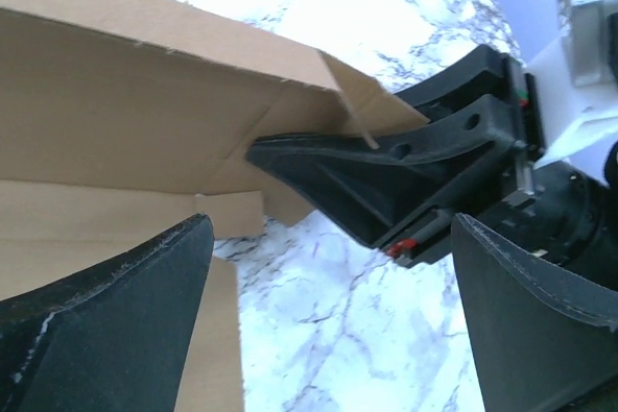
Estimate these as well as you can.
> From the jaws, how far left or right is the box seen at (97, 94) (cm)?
Centering the tool tip on the box seen at (97, 94) calls for a sideways translation of 8.5 centimetres to the left.
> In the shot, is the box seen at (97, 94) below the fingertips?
No.
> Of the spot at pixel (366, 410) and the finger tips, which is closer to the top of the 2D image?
The finger tips are closer to the top edge than the spot at pixel (366, 410).
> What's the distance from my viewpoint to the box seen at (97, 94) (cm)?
In this image, the depth of the box seen at (97, 94) is roughly 16.4 centimetres.
